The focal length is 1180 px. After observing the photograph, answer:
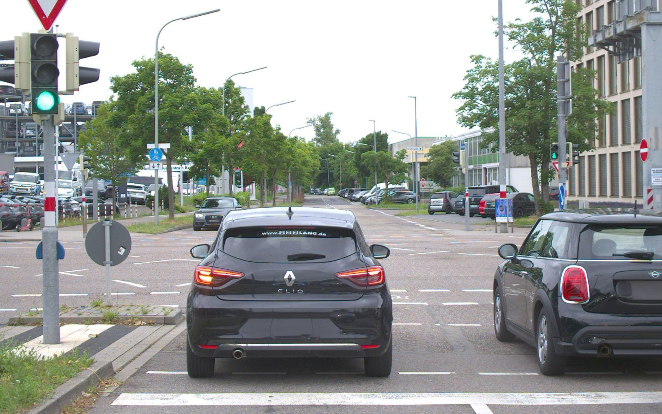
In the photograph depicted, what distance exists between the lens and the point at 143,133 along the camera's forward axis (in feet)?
179

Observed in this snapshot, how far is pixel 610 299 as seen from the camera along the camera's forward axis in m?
9.42

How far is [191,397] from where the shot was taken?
9005 mm

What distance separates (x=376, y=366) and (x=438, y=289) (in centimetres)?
840

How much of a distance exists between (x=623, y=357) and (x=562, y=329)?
20.8 inches

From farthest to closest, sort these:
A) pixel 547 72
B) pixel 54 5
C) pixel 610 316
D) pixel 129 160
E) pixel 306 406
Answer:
pixel 129 160 > pixel 547 72 > pixel 54 5 > pixel 610 316 > pixel 306 406

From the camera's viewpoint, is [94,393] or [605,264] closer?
[94,393]

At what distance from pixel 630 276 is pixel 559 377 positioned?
1.05 meters

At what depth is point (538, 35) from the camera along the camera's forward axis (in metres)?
57.8

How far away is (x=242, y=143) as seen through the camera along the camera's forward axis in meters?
66.7

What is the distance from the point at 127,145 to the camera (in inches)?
2591

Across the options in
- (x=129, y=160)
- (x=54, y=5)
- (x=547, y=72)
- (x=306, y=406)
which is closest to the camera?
(x=306, y=406)

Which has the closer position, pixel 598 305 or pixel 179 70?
pixel 598 305

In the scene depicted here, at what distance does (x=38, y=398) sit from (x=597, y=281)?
448 cm

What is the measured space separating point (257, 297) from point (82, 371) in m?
1.54

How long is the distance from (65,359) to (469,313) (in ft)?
23.4

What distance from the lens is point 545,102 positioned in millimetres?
53692

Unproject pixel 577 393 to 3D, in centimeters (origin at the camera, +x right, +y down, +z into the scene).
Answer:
(196, 149, 931)

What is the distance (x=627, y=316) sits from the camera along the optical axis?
9.42m

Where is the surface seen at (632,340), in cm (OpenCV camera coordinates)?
(241, 109, 939)

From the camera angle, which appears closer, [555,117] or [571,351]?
[571,351]

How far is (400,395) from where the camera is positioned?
9.08 meters

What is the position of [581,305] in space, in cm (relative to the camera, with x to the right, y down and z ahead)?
(203, 82, 953)
